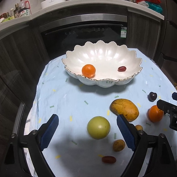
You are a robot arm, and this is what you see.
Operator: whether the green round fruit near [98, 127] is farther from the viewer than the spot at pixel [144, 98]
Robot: no
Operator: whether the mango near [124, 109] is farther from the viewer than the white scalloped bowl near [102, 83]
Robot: no
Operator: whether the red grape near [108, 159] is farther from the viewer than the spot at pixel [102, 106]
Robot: no
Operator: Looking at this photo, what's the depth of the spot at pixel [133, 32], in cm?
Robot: 43.6 centimeters
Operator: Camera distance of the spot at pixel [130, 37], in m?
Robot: 0.473 meters
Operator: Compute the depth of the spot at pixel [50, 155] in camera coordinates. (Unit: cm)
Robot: 13.6 centimeters
